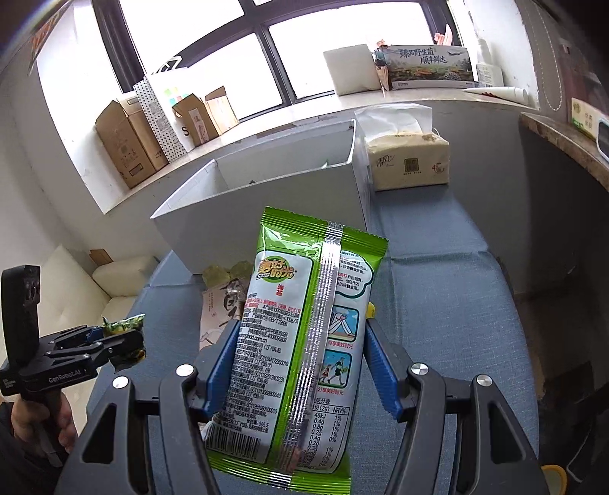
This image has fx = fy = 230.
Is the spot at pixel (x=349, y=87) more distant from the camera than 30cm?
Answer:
yes
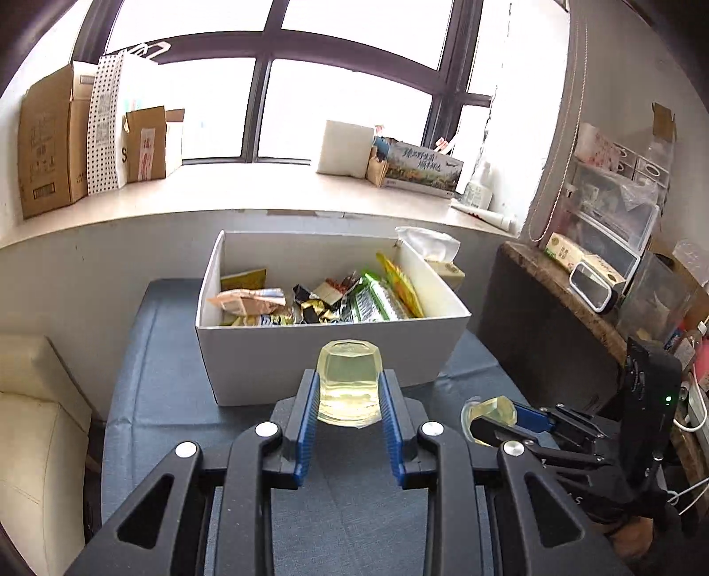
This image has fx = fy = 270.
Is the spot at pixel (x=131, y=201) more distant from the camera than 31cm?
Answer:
yes
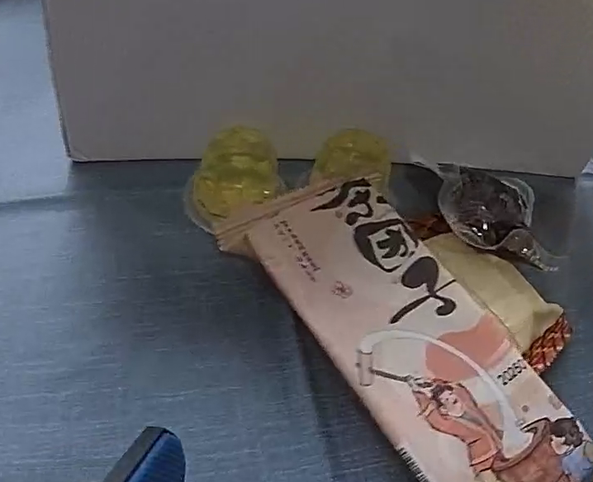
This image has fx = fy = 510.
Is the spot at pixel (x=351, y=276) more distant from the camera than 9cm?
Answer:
yes
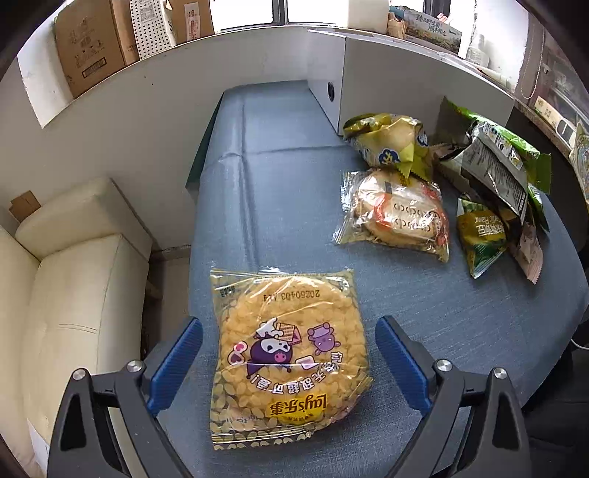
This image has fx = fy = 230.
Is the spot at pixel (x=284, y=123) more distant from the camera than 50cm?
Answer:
no
